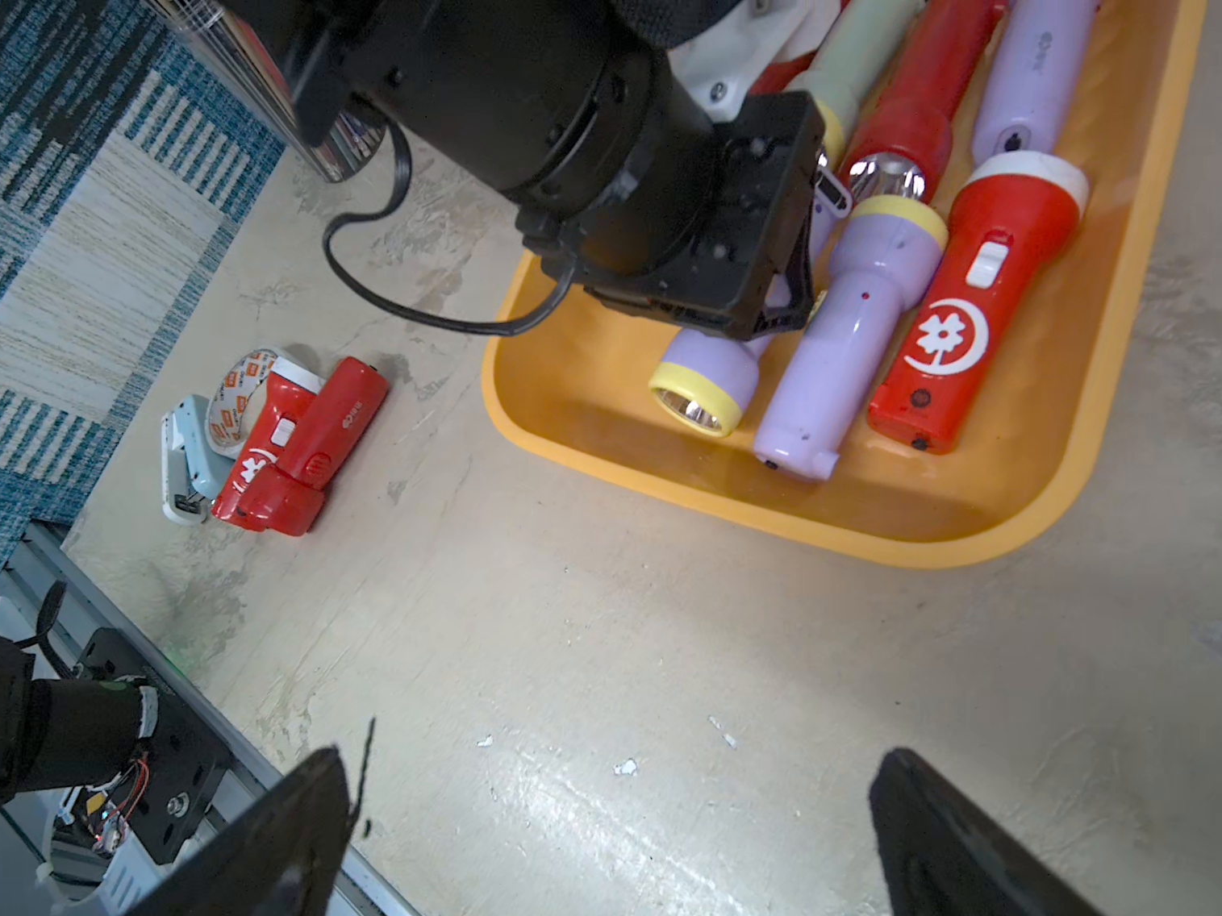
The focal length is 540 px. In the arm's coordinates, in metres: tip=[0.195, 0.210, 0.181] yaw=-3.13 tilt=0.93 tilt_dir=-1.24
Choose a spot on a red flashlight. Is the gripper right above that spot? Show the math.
Red flashlight: pixel (1017, 210)
Where the gripper would land: (763, 752)
Error right in the image ≈ 0.131 m
Error up in the image ≈ 0.198 m
Image right, in the arm's axes = (cos(yaw), sin(yaw)) = (cos(-3.13), sin(-3.13)) = (-1.000, -0.012)
Image up, in the arm's axes = (-sin(yaw), cos(yaw)) = (0.012, -1.000)
Move = error right · image right + error up · image up = 0.131 · (-1.000, -0.012) + 0.198 · (0.012, -1.000) = (-0.129, -0.200) m
New position = tip + move = (0.195, 0.210) + (-0.129, -0.200) = (0.066, 0.010) m
Distance to move = √((-0.129)² + (-0.200)²) = 0.238 m
Lined up (within 0.02 m)? 0.238 ≥ 0.02, so no
